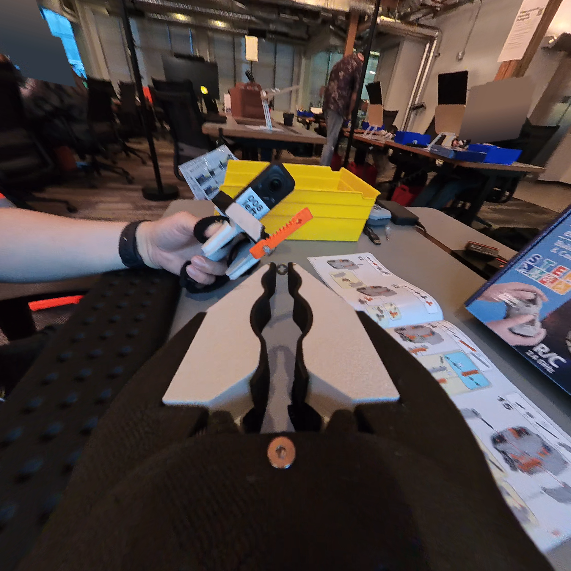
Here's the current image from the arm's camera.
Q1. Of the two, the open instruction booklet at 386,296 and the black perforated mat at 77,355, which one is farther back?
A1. open instruction booklet

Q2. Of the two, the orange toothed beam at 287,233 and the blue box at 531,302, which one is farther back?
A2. blue box

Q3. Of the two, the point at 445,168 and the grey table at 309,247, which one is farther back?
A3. point at 445,168

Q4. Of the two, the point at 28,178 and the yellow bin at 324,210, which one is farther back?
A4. point at 28,178

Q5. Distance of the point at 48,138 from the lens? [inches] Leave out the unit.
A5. 94.7

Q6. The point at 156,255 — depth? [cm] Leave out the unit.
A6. 29.5

